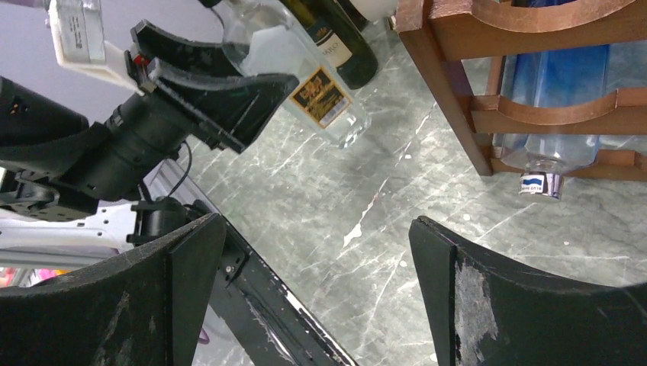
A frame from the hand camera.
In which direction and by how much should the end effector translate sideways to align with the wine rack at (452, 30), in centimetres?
Something like 7.3 cm right.
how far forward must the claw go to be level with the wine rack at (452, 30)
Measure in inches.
Something like 3.8 in.
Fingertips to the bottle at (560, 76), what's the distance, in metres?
The bottle at (560, 76) is 0.280 m away.
